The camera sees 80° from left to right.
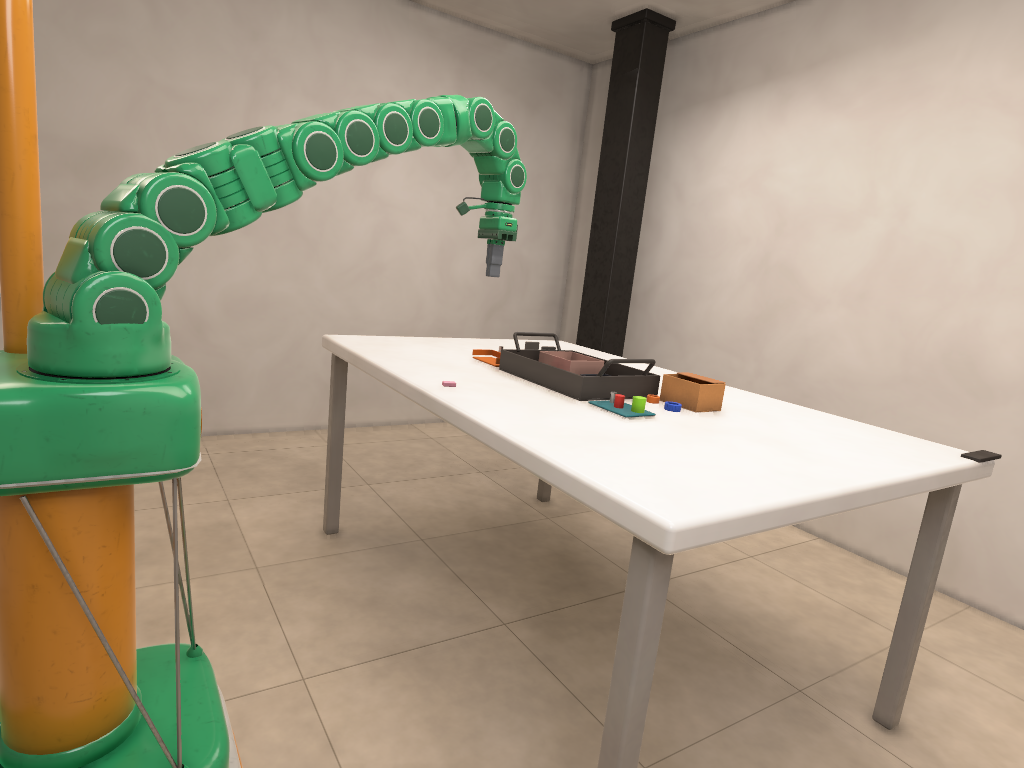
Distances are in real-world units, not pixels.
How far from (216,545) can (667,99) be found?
3217 millimetres

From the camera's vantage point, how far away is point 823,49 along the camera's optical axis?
274.6 cm

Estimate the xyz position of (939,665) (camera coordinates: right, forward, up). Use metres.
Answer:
(1.325, 1.906, -0.872)

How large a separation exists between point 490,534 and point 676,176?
227.4 centimetres

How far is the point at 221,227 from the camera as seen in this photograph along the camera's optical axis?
2.974ft

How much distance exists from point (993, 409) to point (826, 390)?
0.627m

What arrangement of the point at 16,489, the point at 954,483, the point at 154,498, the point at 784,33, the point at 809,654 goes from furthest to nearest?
the point at 784,33 > the point at 154,498 > the point at 809,654 > the point at 954,483 > the point at 16,489

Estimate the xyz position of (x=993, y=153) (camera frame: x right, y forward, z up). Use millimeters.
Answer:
(1744, 2227, 835)

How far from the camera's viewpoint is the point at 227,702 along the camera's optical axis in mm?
1442

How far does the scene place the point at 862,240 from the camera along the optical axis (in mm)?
2619

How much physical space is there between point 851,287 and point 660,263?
1136 mm

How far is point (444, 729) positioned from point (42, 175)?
111.61 inches

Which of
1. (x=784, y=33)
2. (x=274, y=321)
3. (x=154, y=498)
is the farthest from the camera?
(x=274, y=321)

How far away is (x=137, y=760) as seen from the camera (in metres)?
0.911

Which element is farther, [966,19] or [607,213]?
[607,213]

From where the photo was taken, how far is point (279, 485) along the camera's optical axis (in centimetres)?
272.9

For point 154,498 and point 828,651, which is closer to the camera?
point 828,651

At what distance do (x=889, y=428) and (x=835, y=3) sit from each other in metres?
1.865

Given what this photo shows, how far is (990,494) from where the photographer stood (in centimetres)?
225.2

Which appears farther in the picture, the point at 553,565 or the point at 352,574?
the point at 553,565

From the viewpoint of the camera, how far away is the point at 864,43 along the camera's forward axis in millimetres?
2598

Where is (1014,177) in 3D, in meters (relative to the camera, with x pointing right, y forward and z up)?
(1.779, 2.176, 0.731)

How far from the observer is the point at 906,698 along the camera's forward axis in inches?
68.05
